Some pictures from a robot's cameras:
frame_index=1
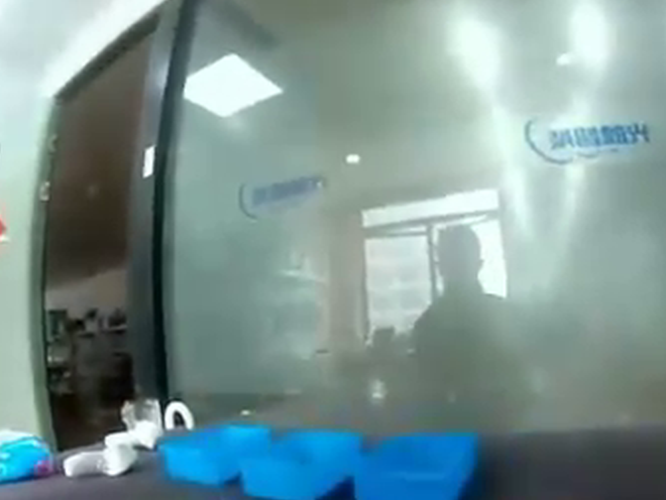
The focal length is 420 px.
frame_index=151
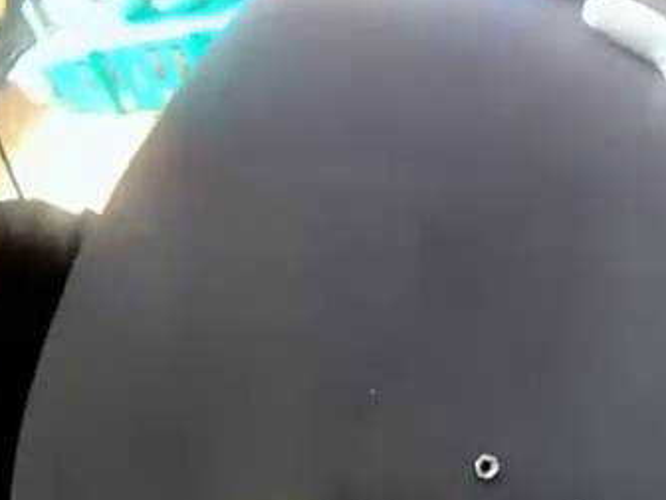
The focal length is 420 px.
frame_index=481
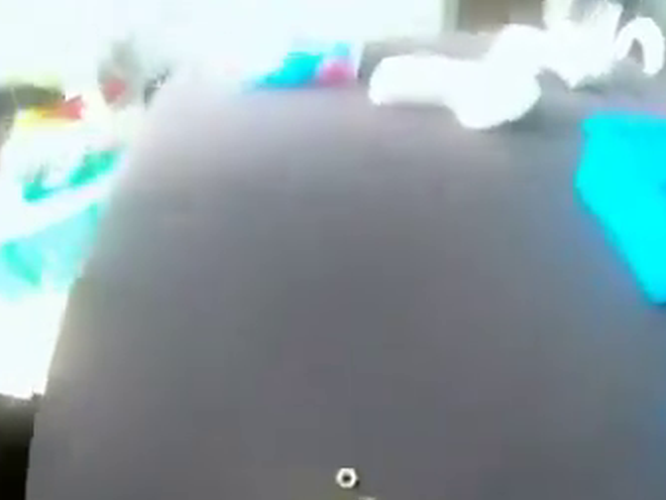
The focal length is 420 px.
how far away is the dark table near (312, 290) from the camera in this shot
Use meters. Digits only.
0.222

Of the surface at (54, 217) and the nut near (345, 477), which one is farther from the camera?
surface at (54, 217)

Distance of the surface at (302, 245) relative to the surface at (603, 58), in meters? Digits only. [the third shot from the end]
0.741

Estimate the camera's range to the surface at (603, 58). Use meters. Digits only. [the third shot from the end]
0.644

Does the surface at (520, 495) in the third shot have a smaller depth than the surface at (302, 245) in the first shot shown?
Yes.

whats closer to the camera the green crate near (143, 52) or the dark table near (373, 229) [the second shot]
dark table

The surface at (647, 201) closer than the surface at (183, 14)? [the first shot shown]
Yes.

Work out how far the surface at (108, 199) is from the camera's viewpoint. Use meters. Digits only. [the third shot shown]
0.313

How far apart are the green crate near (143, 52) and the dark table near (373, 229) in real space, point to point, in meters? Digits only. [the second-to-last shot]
1.240

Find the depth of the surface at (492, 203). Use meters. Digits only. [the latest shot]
0.254

